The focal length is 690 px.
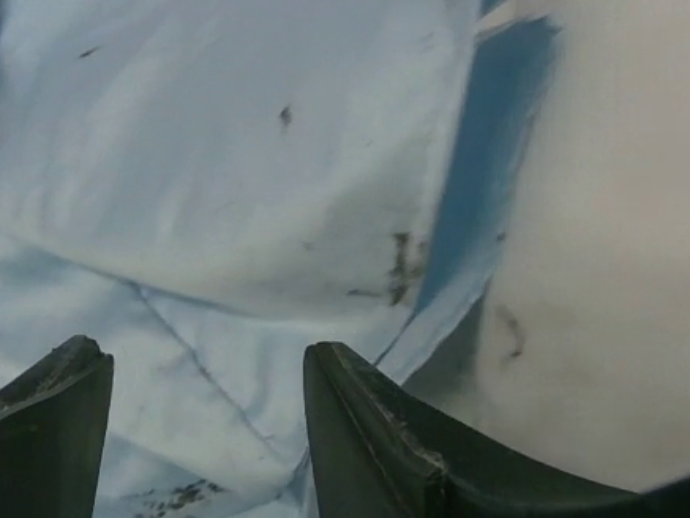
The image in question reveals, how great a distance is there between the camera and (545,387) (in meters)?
0.177

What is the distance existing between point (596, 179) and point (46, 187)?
8.51 inches

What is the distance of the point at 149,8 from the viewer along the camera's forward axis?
0.361 metres

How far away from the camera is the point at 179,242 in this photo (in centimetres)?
23.9

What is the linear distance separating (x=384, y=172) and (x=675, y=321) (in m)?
0.086

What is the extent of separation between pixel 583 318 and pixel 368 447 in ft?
0.298

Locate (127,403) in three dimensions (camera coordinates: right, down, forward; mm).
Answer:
(-90, 60, 272)

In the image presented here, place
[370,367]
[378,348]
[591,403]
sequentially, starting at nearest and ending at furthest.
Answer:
[370,367] → [591,403] → [378,348]

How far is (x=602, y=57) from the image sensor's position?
0.178 metres

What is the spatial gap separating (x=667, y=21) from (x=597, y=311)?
0.212 ft

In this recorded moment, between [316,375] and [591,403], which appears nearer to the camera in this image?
[316,375]

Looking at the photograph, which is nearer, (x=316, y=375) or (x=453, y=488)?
(x=453, y=488)

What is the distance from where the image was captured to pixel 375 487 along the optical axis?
0.297 ft

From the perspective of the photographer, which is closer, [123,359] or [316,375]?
[316,375]

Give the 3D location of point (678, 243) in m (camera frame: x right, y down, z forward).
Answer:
(0.065, -0.003, 0.151)

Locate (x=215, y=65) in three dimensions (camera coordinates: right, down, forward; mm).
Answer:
(-49, -73, 254)

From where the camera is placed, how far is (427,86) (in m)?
0.198

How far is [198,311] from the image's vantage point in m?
0.277

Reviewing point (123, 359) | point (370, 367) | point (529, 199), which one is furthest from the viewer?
point (123, 359)

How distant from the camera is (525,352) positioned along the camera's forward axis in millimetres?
186

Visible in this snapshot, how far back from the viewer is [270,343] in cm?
26.1

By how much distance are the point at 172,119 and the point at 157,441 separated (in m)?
0.126

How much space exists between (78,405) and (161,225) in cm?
13.8
